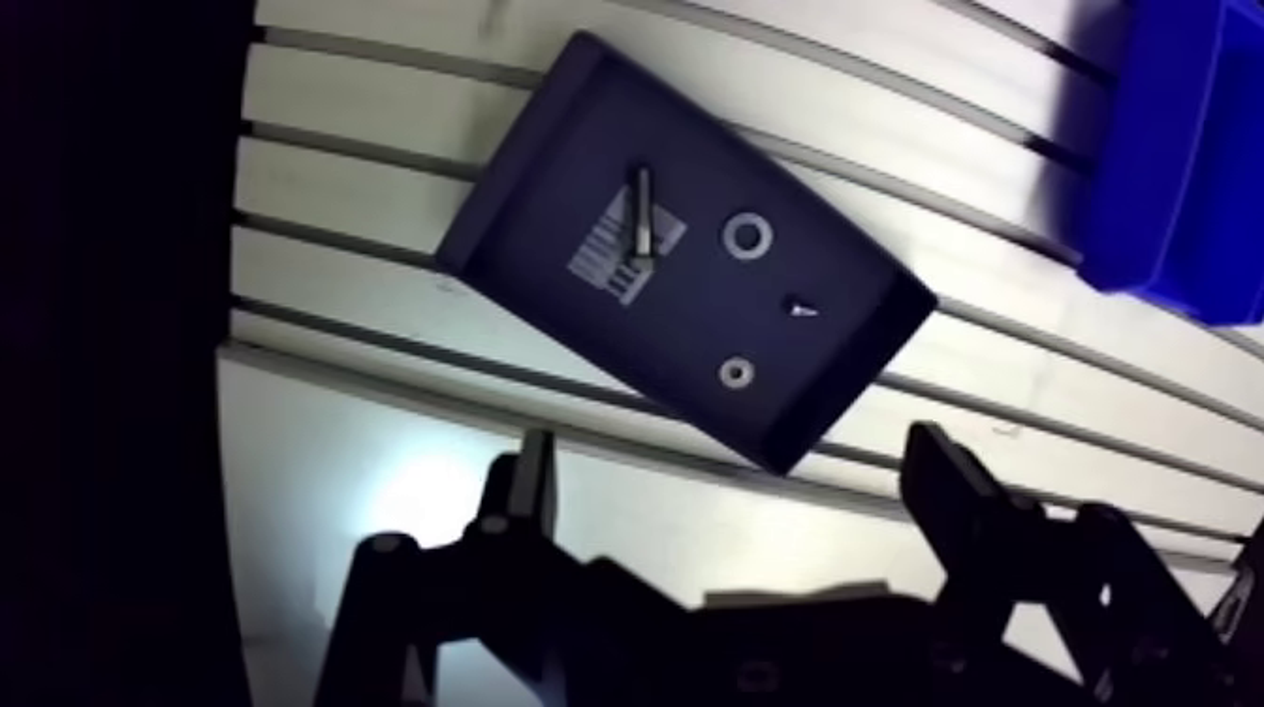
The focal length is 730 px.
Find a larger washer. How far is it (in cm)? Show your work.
Location: (747, 235)
Endpoints: (723, 236), (774, 236)
Size in pixels = 774 − 723 = 51 px
True size ≈ 2.4 cm
Depth = focal length × true size ÷ size in pixels = 730 × 2.4 ÷ 51 = 34.4 cm
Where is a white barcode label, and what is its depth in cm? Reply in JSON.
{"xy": [604, 273], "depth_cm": 34.8}
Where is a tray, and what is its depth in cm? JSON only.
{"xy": [668, 329], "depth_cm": 35.9}
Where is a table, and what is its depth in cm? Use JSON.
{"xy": [358, 187], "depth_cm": 34.0}
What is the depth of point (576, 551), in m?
0.417
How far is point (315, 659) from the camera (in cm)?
48.0
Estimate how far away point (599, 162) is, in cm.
32.5
